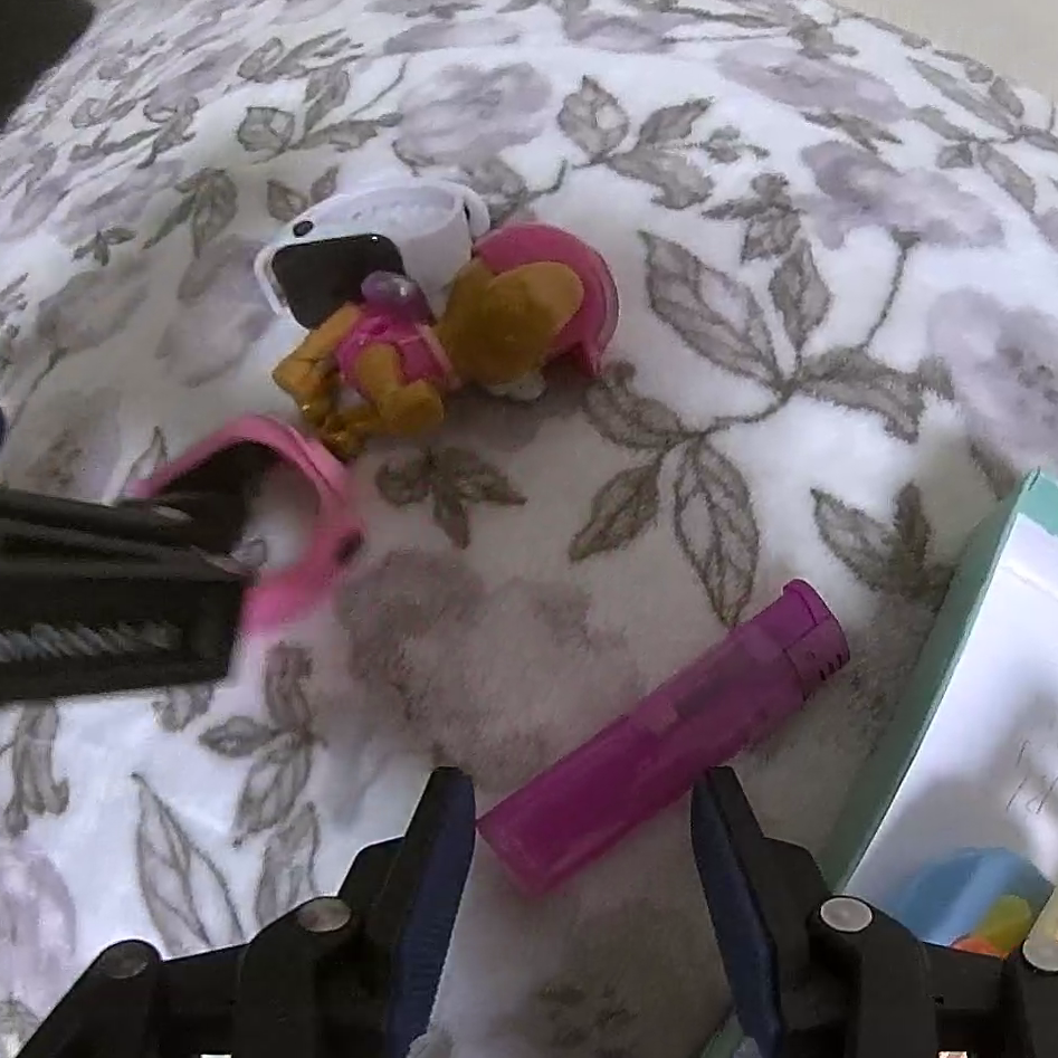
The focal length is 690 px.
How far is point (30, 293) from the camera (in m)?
0.198
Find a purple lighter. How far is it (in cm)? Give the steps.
Position in the image: (716, 707)
Edges: (505, 866), (833, 616)
Size in the image = sqrt((833 - 505)**2 + (866 - 616)**2) = 412 px
Real size ~ 8.0 cm
Distance from the camera = focal length * real size / size in the image = 690 * 8.0 / 412 = 13.4 cm
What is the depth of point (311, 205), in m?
0.190
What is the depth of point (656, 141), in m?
0.187
